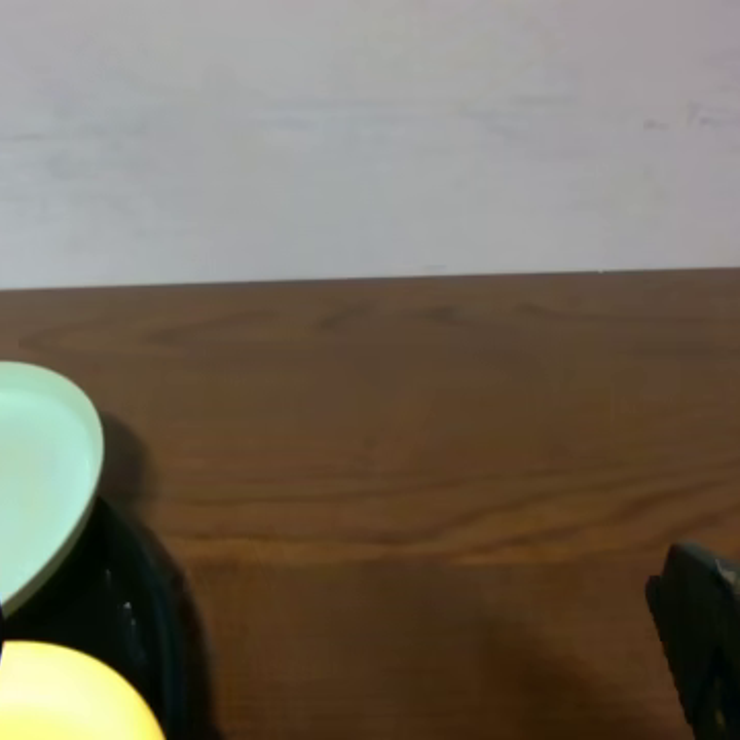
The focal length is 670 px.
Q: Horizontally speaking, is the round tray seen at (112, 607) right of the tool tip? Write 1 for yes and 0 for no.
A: 0
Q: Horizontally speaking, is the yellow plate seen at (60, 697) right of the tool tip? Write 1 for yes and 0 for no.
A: 0
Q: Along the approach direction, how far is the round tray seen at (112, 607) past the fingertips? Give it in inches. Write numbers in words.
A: Six inches.
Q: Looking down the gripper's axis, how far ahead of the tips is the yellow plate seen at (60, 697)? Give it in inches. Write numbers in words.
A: Four inches.
